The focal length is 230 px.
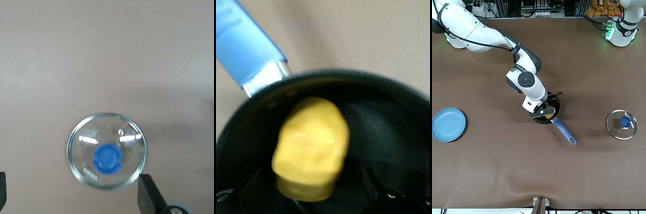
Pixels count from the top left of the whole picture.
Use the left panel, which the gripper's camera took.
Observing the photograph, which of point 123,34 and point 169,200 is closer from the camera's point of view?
point 123,34

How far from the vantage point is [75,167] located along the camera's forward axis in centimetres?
49.5

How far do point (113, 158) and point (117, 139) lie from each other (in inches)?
2.45

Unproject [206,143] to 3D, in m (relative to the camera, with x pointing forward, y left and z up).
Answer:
(0.510, -0.215, -0.079)

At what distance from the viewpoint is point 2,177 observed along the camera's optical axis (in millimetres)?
140

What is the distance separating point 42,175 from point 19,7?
370mm

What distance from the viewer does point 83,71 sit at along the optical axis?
47.9 centimetres

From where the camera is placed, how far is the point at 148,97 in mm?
493

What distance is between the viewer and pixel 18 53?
0.466 metres

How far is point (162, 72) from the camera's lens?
19.29 inches

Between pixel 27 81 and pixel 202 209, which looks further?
pixel 202 209

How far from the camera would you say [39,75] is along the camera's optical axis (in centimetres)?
47.3

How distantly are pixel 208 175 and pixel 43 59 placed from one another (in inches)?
17.41

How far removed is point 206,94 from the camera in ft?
1.641

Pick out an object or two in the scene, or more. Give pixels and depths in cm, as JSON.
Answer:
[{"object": "lid", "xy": [107, 152], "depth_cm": 44.3}]

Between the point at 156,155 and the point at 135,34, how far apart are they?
26.3cm

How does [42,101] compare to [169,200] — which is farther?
[169,200]

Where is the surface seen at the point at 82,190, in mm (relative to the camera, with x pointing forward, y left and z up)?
(502, 56, -186)
